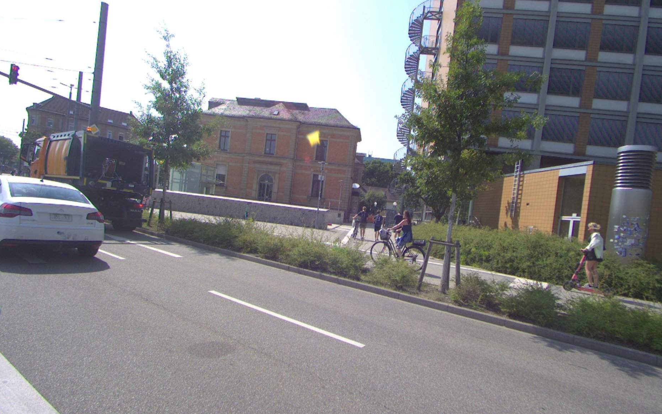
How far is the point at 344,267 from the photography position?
8.43m

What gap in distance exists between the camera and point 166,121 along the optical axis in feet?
42.8

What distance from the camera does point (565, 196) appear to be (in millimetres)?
19498

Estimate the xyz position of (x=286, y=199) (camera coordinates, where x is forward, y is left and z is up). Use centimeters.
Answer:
(4211, 530, 81)

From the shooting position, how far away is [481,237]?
44.5 ft

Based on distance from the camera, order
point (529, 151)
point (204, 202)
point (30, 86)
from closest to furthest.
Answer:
1. point (529, 151)
2. point (30, 86)
3. point (204, 202)

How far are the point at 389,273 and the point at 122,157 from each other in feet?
34.4

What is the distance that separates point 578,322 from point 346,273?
4.66 m

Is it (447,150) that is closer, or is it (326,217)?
(447,150)

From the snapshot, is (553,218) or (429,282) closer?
(429,282)

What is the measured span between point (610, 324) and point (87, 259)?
9759mm

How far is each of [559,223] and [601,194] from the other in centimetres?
295

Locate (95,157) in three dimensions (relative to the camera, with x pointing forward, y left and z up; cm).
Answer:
(1198, 796, 161)

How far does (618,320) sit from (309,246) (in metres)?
6.60

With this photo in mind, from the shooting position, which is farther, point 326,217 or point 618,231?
point 326,217

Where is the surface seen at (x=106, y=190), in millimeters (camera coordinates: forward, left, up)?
(11696, 7429, 509)

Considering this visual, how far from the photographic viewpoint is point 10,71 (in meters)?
15.9

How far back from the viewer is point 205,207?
84.3 feet

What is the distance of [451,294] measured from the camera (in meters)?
7.62

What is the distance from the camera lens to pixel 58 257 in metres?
6.98

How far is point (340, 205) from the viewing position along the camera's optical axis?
42.1m

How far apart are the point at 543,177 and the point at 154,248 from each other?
21.0 metres

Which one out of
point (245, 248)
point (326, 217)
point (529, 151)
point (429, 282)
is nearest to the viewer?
point (529, 151)
